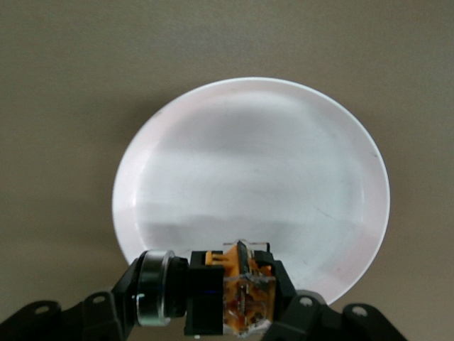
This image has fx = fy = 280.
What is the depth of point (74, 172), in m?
0.197
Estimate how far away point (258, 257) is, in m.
0.134
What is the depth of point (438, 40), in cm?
17.0
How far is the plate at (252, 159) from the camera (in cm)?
18.0
